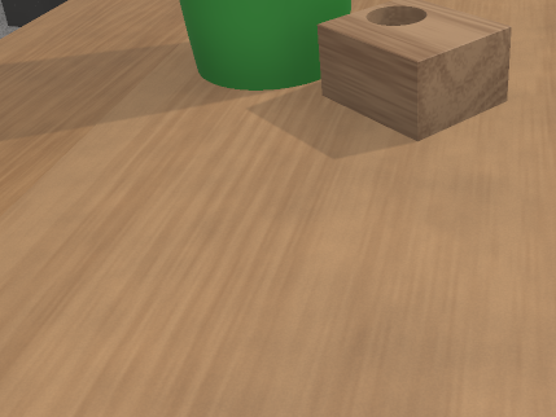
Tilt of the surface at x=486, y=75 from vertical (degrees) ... 0
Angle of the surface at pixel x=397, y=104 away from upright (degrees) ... 0
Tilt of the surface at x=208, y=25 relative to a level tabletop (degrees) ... 85
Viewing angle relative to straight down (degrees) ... 57
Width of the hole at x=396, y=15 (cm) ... 3.1
